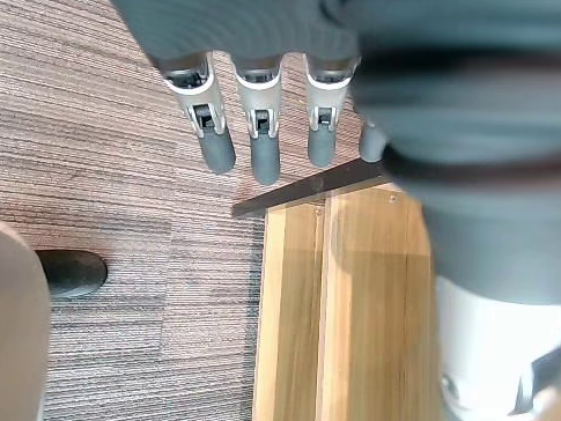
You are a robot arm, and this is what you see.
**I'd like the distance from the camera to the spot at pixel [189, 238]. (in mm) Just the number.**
565

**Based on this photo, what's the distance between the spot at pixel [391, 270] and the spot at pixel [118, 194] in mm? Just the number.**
404

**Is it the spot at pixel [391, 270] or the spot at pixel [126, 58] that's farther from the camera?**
spot at pixel [126, 58]

